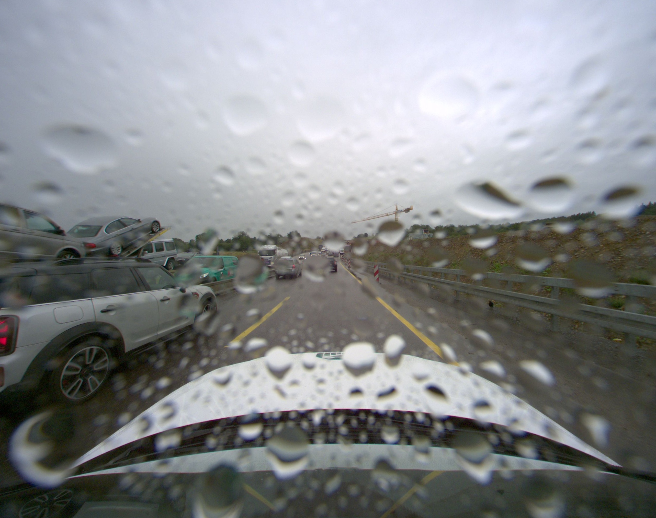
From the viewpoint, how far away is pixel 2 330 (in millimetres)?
2170

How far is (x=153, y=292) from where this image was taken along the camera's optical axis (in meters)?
3.97

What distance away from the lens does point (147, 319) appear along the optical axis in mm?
3711

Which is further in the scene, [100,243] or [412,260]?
[412,260]

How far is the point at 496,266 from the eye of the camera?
14.4 metres

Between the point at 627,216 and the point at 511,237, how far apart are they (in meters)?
6.12

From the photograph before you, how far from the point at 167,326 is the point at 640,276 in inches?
544

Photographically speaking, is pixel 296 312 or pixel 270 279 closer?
pixel 296 312

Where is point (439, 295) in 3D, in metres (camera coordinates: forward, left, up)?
(10.30, -4.68, -1.51)

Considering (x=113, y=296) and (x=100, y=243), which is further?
(x=100, y=243)

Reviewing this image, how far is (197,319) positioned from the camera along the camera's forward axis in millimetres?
4997

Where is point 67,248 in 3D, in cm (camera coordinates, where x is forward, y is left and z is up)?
(897, 920, 37)

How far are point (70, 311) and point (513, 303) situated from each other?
7.83 metres

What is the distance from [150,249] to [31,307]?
1186 cm

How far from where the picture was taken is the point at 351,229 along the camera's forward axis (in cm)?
1511

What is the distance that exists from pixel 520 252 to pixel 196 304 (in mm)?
18504

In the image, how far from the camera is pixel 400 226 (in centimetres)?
1462

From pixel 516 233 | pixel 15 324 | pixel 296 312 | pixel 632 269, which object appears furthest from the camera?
pixel 516 233

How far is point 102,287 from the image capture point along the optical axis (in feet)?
10.2

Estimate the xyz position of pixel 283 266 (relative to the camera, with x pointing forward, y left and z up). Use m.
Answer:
(19.01, 3.36, -0.57)

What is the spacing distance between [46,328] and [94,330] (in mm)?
477

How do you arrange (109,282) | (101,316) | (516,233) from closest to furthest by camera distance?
(101,316)
(109,282)
(516,233)

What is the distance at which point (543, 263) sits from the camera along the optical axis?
12001 mm
